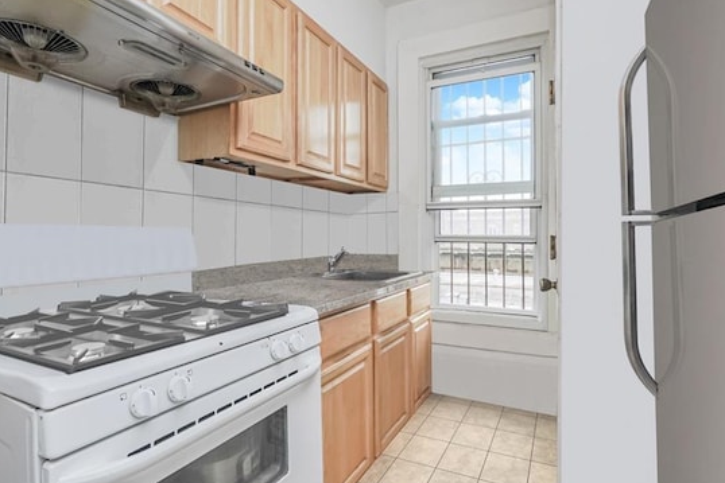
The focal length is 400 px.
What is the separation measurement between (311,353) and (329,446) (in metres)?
0.51

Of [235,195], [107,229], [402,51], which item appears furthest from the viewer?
[402,51]

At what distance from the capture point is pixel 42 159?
3.72 ft

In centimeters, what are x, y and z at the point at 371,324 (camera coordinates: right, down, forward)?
(4, 38, 185)

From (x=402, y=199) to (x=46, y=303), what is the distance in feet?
7.20

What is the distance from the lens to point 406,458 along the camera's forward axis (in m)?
2.03

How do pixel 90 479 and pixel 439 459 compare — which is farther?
pixel 439 459

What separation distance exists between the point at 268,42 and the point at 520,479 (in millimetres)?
2234

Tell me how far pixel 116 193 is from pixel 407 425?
1.97 m

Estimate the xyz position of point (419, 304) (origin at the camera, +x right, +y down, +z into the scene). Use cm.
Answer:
(35, 39, 250)

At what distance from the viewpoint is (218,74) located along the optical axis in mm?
1227

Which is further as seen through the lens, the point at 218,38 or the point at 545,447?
the point at 545,447

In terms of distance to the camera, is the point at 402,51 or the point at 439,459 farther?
the point at 402,51

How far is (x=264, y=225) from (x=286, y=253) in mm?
239

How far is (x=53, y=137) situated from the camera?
1.16 meters

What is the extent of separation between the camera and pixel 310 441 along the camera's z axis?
126 centimetres

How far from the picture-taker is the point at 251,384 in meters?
1.00

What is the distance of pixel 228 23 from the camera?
1431mm

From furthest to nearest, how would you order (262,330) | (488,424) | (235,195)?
(488,424), (235,195), (262,330)

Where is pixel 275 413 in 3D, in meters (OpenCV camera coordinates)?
(-0.25, 0.50, 1.16)

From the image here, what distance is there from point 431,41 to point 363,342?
219cm

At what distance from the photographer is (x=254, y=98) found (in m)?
1.51

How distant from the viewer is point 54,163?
116 cm
